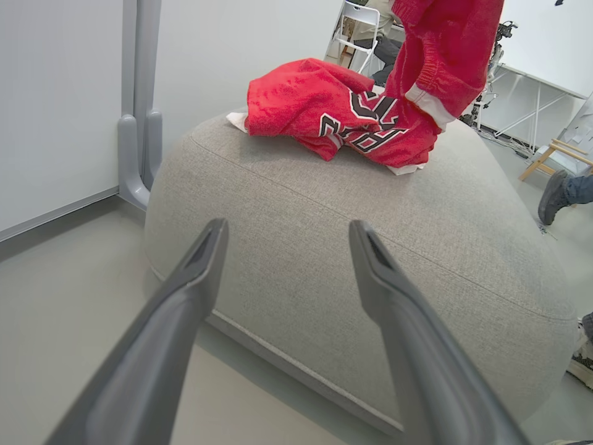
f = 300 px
<question>closer one? the surface at (420, 252) / the surface at (121, 222)</question>
<answer>The surface at (420, 252).</answer>
<question>ok so the surface at (531, 266) and the surface at (41, 324), which one is further away from the camera in this shot</question>
<answer>The surface at (41, 324).</answer>
<question>camera to the surface at (290, 260) distance pls</question>
<answer>33.8cm.</answer>
<question>Estimate, in the real 3D scene, the distance from the surface at (531, 266) to the surface at (290, 260).</question>
<answer>26.7cm.</answer>
<question>How far apart are the surface at (420, 252) and the surface at (121, 222) in real space, point to point?</question>
<answer>61.9cm.</answer>
<question>Which one's nearer, the surface at (563, 104) or the surface at (412, 104)?</question>
<answer>The surface at (412, 104).</answer>
<question>Any idea how far the surface at (412, 104) is from the surface at (563, 104)?</question>
<answer>383.7cm.</answer>
